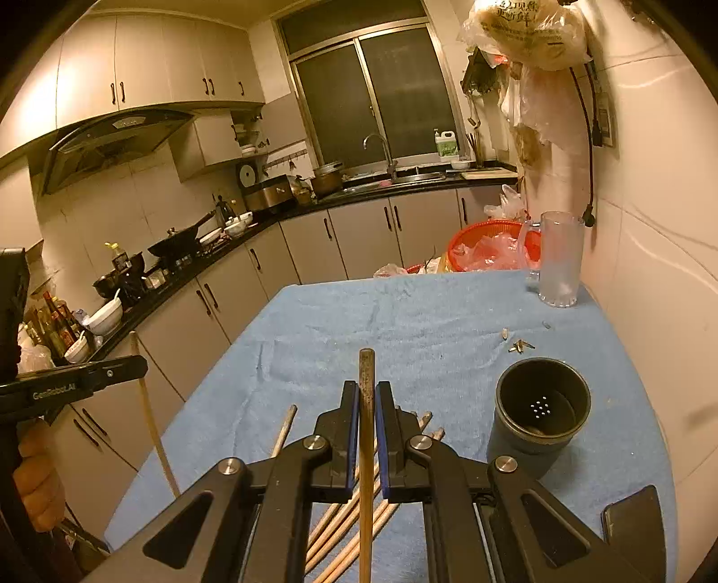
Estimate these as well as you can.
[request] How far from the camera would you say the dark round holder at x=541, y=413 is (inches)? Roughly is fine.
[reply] Roughly 8 inches.
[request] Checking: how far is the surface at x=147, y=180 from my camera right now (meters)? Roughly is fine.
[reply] Roughly 1.14 meters.
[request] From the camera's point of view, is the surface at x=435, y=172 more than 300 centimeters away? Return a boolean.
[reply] False
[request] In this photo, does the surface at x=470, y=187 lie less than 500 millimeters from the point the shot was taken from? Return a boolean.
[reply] False
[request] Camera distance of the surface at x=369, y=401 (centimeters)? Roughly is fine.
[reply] Roughly 12 centimeters.
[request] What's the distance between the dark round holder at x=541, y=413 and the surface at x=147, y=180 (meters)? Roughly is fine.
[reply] Roughly 1.98 meters.
